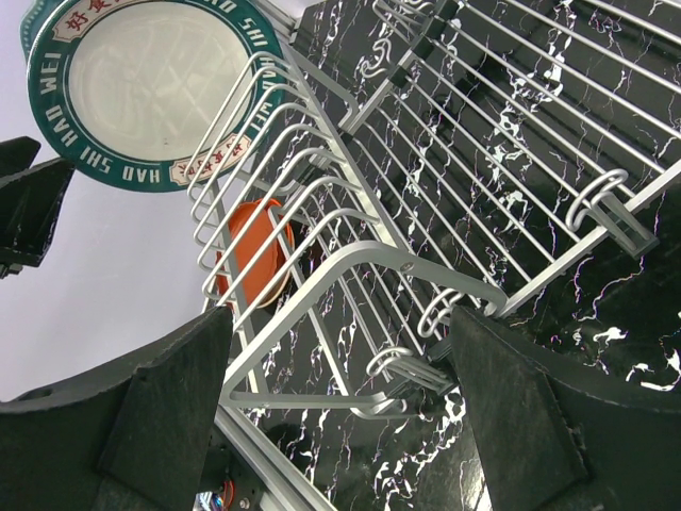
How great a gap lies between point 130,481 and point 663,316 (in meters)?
0.358

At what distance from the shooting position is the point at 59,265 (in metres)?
0.699

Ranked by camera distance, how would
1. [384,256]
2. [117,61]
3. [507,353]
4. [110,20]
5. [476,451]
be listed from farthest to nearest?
[476,451] → [117,61] → [110,20] → [384,256] → [507,353]

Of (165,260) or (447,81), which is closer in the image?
(447,81)

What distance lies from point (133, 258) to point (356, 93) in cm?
50.5

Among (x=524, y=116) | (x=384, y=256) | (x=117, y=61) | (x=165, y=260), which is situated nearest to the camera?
(x=384, y=256)

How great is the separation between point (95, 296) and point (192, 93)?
540mm

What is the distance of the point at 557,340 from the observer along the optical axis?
35.3cm

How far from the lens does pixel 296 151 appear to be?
2.291 feet

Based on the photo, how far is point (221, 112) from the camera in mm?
373

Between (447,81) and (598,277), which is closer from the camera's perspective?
(598,277)

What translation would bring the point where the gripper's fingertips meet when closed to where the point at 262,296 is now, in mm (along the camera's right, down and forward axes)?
(-47, 2, 98)

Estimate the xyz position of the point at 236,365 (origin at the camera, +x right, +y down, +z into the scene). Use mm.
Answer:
(-62, 61, 241)

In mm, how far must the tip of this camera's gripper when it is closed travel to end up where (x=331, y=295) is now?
413

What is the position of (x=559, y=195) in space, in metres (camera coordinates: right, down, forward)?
(0.196, -0.059, 0.378)

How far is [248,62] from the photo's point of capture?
34.7 centimetres

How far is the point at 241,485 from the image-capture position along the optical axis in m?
0.593

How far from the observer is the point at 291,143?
0.716 metres

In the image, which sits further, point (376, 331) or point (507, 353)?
point (376, 331)

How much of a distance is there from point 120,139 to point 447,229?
0.329 metres

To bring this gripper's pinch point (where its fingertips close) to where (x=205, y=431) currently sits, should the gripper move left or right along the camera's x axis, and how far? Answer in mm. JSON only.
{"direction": "left", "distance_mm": 38}

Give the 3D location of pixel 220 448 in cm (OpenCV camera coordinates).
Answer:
(-18.7, 28.4, 62.3)

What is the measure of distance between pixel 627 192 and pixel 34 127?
778 millimetres

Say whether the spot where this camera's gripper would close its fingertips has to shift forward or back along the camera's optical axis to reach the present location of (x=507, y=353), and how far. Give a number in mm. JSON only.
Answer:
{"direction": "back", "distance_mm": 52}

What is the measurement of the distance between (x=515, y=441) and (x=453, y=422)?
0.336 m

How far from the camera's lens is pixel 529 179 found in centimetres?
40.2

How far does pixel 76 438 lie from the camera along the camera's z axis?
0.205 ft
